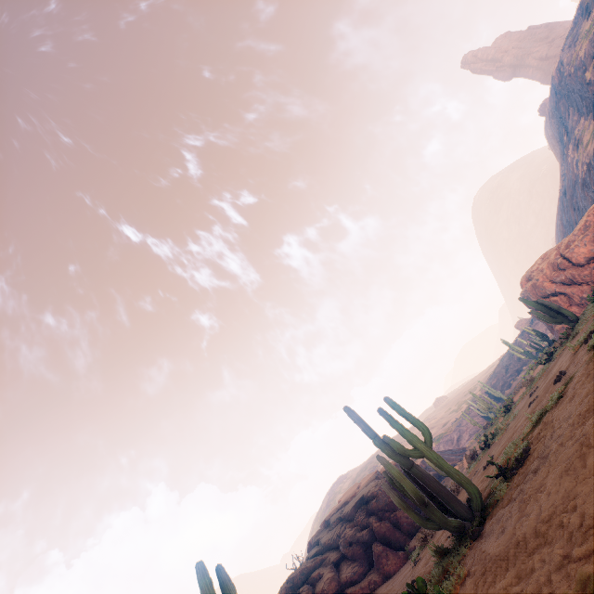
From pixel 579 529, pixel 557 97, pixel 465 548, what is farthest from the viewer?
pixel 557 97

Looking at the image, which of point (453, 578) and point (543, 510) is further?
point (453, 578)

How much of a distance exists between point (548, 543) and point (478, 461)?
15.6m

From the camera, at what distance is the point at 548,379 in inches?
470

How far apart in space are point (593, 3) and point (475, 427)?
72501 mm

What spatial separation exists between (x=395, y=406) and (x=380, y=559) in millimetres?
11486

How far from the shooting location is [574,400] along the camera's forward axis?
6.02 meters

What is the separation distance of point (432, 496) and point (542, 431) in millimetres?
3027

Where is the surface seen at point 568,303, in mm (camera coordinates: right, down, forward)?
(21366, 475, 23375)

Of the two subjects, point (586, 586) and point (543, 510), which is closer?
point (586, 586)

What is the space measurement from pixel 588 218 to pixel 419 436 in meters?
62.1

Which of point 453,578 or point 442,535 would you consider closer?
point 453,578

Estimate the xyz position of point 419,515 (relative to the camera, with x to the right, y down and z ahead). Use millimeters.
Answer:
(2782, 4982, 6770)

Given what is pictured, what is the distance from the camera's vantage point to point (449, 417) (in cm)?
6812

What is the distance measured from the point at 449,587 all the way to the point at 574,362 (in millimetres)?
8314

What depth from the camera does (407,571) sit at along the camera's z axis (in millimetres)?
11344

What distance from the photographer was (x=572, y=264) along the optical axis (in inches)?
891

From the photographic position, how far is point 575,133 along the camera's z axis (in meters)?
51.4

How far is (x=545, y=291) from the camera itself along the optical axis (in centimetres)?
2450

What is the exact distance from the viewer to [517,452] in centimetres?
727

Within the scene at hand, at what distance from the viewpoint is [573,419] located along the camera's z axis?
5.11m

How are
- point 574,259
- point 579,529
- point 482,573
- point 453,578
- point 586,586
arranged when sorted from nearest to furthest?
point 586,586, point 579,529, point 482,573, point 453,578, point 574,259

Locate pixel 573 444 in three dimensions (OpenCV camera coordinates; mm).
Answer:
(4096, 2182, 4406)
